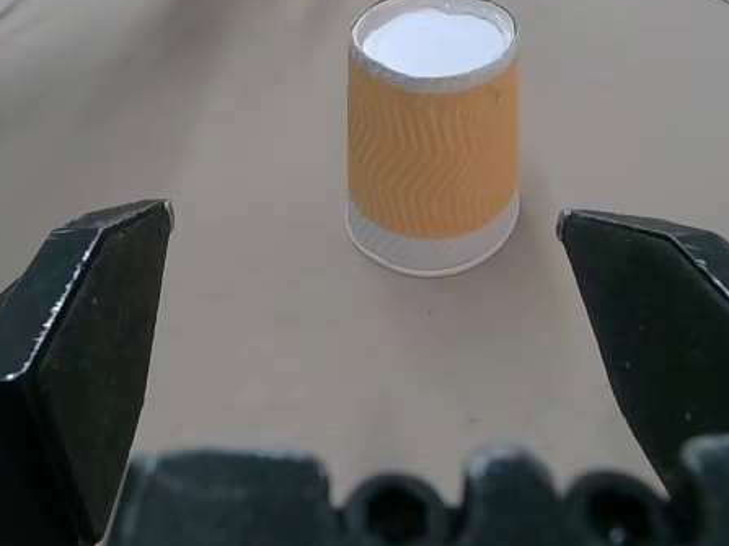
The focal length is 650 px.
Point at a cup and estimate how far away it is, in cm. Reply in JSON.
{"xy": [432, 59], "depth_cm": 20.9}
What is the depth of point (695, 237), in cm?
7.6
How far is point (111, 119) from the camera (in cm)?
34.5
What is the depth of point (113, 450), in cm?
7.2
